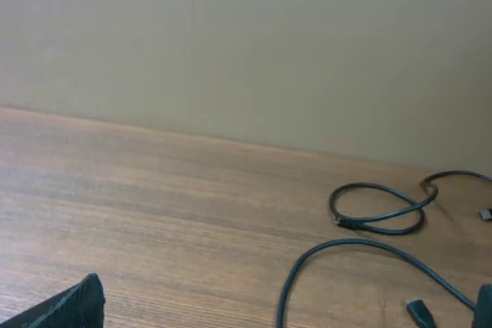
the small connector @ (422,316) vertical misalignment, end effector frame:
Down 19.1 cm.
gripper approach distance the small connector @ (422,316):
17.9 cm.
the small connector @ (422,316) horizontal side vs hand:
Right.
